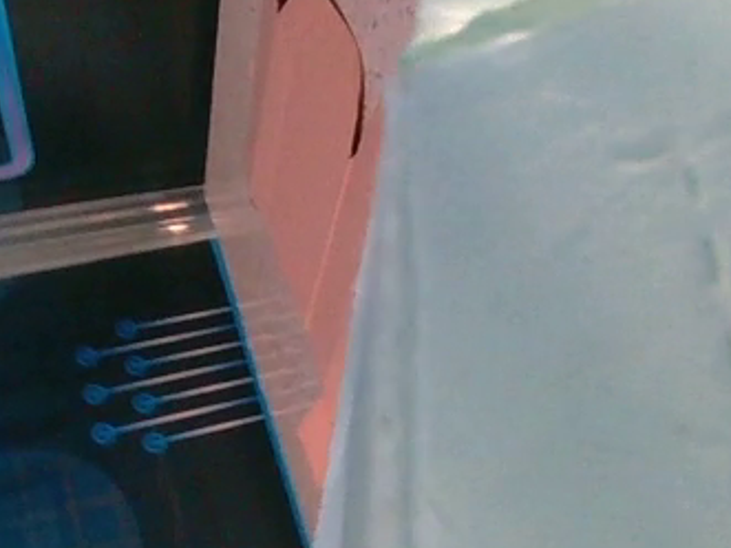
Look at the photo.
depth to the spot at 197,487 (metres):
0.712
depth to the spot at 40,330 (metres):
0.753
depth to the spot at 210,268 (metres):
0.824
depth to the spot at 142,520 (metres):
0.688
